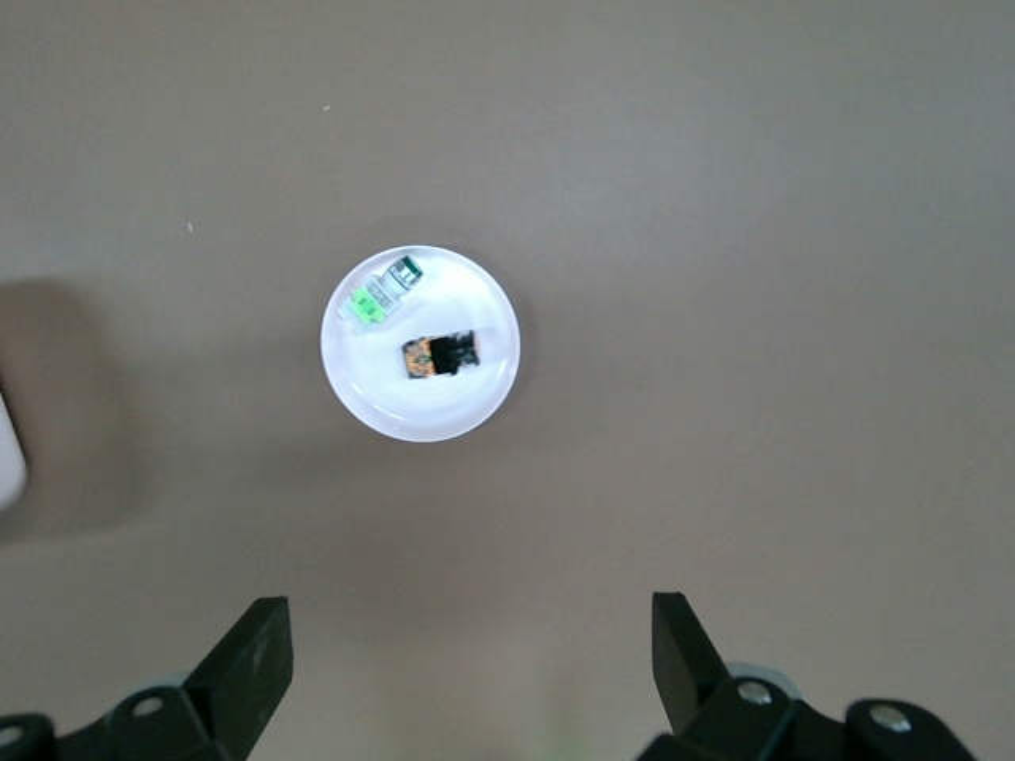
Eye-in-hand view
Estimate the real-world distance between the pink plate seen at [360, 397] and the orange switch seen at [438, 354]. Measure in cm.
9.3 cm
